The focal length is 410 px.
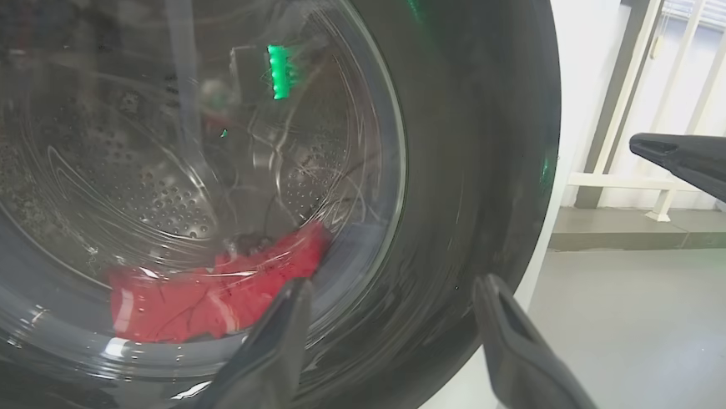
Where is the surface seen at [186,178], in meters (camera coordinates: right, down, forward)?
(-0.144, -0.020, 0.347)

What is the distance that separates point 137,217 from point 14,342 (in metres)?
0.124

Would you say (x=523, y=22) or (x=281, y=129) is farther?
(x=281, y=129)

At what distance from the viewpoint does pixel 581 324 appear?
3.238ft

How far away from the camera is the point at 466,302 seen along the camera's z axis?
0.290m

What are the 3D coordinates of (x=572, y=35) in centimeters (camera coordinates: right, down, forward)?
(14.9, -12.0, 28.9)

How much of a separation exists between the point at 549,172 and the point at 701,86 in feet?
5.781

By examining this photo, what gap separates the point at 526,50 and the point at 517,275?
148 millimetres

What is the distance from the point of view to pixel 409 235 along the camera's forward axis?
0.970 feet

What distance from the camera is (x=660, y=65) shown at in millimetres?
1455

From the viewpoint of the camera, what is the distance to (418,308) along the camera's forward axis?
301 mm

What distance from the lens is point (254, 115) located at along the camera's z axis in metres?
0.323

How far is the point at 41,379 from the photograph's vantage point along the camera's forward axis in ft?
0.915

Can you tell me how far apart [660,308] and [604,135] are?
2.319ft

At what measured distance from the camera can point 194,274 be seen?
0.366 m

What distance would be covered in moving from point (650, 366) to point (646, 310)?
0.294m

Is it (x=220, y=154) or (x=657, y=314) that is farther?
(x=657, y=314)

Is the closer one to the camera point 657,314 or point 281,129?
point 281,129

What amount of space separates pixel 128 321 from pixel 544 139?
0.344 meters

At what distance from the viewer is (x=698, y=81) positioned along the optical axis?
1.479m

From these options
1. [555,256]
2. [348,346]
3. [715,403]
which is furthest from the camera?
[555,256]

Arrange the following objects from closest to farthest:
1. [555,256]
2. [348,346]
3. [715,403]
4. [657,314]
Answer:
[348,346] < [715,403] < [657,314] < [555,256]

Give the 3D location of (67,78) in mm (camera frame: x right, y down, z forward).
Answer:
(-209, -89, 307)
